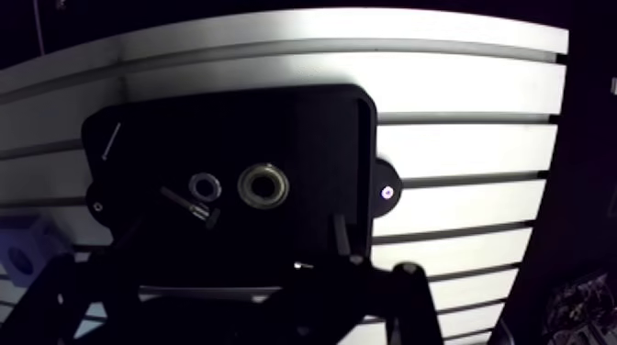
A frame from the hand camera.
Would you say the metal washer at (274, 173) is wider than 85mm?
no
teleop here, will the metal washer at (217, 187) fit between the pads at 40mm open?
yes
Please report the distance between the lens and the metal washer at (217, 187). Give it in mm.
242mm
